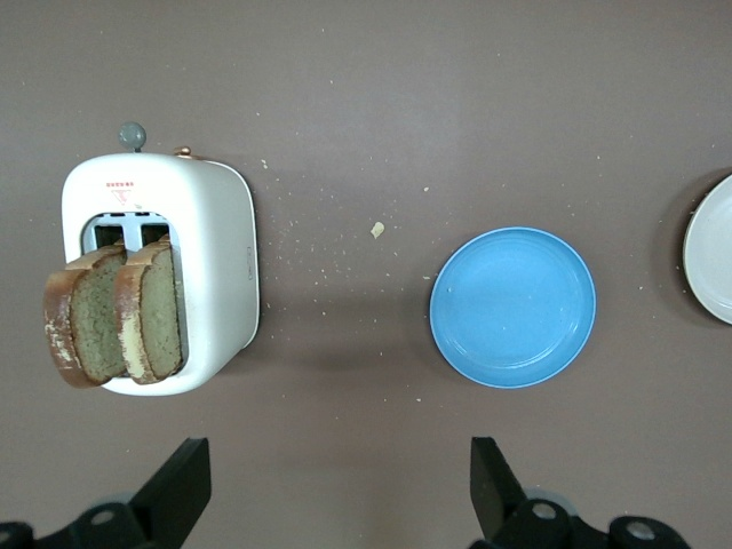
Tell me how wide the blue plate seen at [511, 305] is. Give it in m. 0.196 m.
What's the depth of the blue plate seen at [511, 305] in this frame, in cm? 54.5 cm.
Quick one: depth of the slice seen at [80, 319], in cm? 33.2 cm.
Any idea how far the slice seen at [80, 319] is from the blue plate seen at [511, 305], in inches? 17.6 in.
